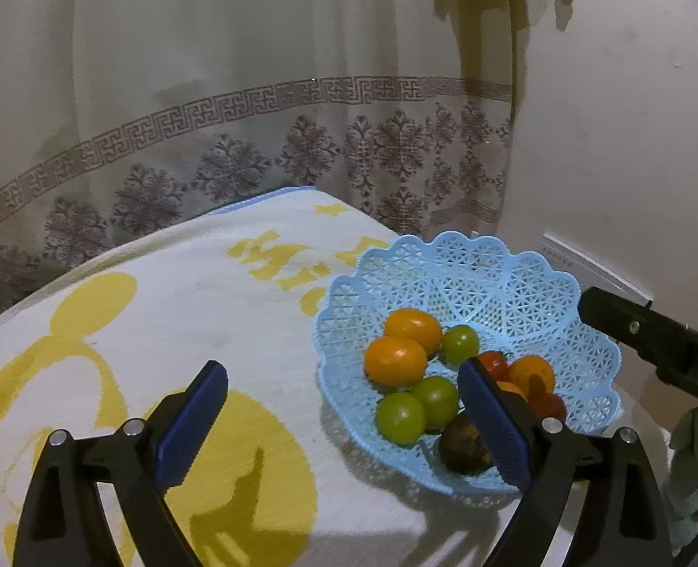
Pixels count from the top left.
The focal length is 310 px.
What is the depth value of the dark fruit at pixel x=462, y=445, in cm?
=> The depth is 13.4 centimeters.
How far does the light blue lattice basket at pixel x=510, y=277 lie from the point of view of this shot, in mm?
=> It's roughly 249 millimeters from the lens.
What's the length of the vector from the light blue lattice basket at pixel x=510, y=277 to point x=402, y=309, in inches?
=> Around 4.4 inches, point to point.
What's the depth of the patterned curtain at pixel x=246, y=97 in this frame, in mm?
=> 423 millimeters or so.
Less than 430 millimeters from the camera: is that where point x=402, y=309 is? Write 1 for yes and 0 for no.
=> 1
